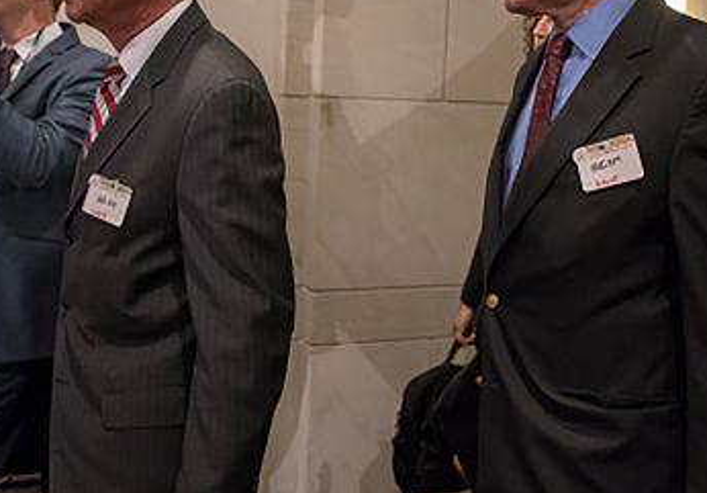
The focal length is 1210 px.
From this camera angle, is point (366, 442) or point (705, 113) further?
point (366, 442)

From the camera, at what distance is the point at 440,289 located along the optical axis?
3.35 meters

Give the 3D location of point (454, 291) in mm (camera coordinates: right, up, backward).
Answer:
(283, -126, -3366)

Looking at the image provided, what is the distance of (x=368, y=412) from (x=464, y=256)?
51cm

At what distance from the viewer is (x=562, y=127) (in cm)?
161

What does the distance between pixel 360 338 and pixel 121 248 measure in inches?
59.8

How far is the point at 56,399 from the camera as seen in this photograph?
1910mm

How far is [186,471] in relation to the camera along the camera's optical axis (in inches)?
69.0

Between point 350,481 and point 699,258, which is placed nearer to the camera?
point 699,258

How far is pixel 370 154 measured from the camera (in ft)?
10.4

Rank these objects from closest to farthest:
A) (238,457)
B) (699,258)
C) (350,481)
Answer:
(699,258) < (238,457) < (350,481)

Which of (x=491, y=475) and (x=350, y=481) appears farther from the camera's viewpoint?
(x=350, y=481)

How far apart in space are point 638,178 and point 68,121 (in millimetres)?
1276

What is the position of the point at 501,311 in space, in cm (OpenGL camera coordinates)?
(21, -9, -170)

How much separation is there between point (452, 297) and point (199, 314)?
170 centimetres

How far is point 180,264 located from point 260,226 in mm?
147

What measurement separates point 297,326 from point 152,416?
1.43 meters

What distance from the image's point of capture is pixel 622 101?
1.57 metres

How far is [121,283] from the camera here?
179cm

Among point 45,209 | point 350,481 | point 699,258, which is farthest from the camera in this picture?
point 350,481

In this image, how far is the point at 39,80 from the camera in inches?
98.4

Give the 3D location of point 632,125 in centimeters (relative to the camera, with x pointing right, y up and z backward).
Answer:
(36, 16, -154)

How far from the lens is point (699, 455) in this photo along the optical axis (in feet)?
4.95
